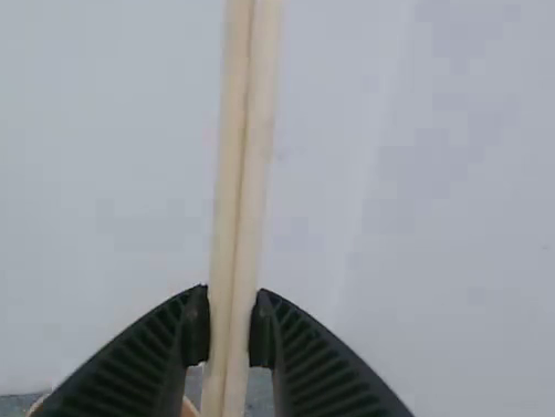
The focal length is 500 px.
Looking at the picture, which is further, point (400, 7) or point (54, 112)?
point (400, 7)

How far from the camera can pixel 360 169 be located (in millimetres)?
627

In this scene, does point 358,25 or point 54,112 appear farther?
point 358,25

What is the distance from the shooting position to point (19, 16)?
1.255ft

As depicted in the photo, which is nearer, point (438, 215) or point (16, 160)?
point (16, 160)

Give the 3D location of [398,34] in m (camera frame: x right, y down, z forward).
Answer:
(0.138, -0.198, 0.569)

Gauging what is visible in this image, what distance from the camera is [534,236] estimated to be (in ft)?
1.56

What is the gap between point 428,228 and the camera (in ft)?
1.86

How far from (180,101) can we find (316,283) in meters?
0.32

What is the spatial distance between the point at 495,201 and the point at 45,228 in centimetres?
43.4

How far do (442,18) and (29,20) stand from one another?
400mm

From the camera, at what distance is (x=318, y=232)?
0.64 metres

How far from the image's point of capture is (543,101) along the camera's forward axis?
1.511ft

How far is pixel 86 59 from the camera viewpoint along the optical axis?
1.385 feet

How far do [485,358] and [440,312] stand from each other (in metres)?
0.06

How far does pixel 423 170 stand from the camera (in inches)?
22.25

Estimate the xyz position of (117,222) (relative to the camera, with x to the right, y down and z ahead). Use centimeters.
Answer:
(-15.9, 1.4, 49.3)

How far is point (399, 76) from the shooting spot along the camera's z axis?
22.86 inches

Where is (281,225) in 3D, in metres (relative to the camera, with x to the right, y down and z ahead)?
(0.005, 0.020, 0.599)

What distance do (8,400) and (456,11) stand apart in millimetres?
562

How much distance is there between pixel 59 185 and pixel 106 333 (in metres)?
0.17
